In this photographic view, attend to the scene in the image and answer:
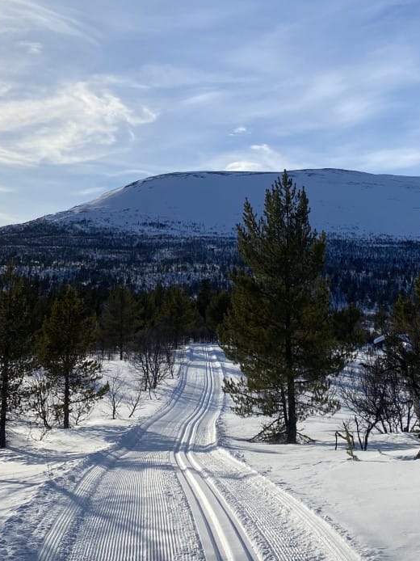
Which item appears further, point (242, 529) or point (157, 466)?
point (157, 466)

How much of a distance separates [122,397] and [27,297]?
1590 cm

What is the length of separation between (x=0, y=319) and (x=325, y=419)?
22.4m

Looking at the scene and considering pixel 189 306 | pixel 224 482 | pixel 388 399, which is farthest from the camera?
pixel 189 306

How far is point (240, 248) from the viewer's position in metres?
20.1

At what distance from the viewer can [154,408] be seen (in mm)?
34263

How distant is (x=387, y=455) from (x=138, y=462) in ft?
22.1

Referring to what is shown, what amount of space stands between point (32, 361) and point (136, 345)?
29.1 m

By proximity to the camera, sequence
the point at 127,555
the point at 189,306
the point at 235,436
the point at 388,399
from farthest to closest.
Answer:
the point at 189,306 > the point at 388,399 > the point at 235,436 > the point at 127,555

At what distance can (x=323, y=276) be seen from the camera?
2014 centimetres

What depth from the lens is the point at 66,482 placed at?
11.3m

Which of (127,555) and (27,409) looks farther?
(27,409)

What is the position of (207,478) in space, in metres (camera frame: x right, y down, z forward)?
(0.00, 3.88, 12.00)

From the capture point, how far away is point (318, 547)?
6954mm

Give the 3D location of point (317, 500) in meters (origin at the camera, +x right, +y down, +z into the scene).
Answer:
(1.75, 3.45, 9.40)

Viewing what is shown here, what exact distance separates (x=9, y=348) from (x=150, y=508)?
15.1 metres

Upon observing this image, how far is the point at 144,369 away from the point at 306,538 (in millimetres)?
36086

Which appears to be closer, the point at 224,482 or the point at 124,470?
the point at 224,482

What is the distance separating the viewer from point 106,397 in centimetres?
4007

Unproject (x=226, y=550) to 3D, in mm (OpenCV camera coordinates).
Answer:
(226, 2971, 6809)

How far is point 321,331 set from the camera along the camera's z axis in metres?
18.7

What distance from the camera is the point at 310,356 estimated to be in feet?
62.9

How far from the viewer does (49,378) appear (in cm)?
2744
